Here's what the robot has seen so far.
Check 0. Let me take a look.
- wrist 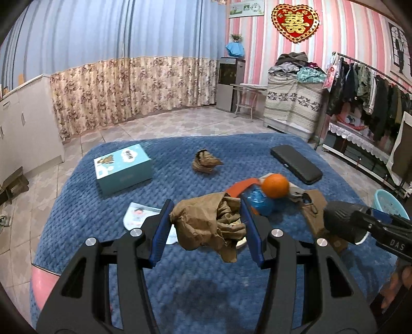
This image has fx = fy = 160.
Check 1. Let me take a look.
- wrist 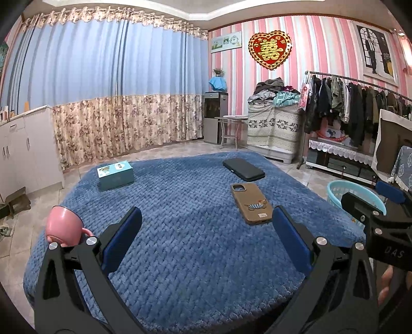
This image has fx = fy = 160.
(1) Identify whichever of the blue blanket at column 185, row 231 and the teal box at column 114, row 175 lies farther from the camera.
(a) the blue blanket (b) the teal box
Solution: b
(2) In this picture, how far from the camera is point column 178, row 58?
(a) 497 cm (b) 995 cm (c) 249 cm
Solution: c
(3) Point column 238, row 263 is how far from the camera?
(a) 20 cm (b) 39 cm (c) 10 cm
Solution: a
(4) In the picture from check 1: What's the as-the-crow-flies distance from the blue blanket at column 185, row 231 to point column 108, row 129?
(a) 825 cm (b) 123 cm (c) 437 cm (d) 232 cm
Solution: d
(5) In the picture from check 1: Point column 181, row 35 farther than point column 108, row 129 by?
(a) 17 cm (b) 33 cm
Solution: b
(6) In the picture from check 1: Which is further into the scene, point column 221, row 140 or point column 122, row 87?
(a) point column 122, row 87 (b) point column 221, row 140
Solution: b
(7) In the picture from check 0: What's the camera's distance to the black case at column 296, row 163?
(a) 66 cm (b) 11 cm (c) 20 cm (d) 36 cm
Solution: d
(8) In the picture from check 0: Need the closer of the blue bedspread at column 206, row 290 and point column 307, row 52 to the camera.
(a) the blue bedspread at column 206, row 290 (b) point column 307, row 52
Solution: a
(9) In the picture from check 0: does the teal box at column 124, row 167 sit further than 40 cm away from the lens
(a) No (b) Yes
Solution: a
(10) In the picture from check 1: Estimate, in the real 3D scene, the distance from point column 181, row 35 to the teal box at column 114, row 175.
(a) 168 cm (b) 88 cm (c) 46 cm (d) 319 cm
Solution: d
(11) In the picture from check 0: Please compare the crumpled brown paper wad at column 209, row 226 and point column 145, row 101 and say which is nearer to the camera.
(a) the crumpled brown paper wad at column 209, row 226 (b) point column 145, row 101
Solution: a
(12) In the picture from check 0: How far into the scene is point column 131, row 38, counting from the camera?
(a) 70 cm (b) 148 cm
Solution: b
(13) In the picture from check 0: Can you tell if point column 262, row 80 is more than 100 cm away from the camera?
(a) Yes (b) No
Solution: a
